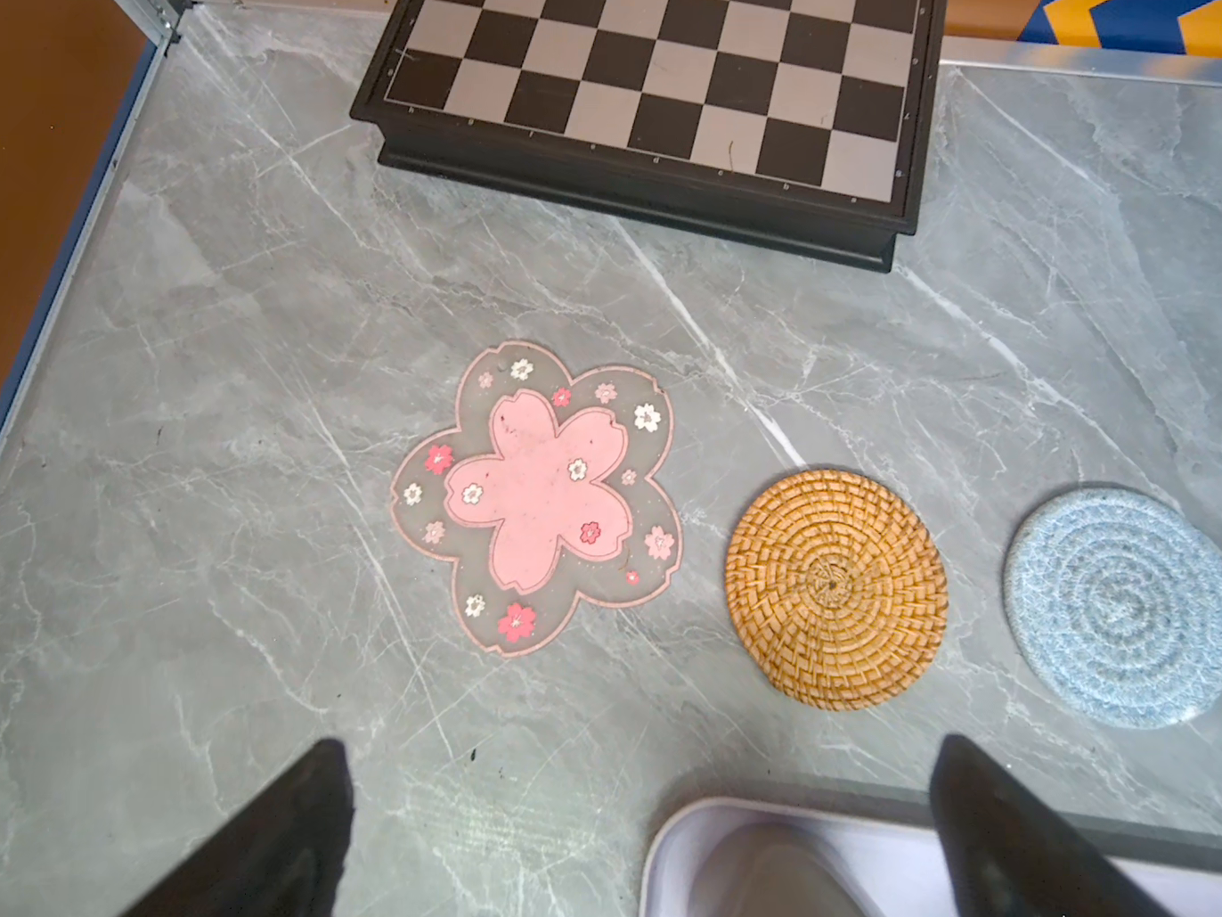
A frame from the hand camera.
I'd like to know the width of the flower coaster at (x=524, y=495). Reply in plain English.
Around 14.7 cm, I'd say.
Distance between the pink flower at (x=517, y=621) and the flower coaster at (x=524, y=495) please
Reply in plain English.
Roughly 6.0 cm in a straight line.
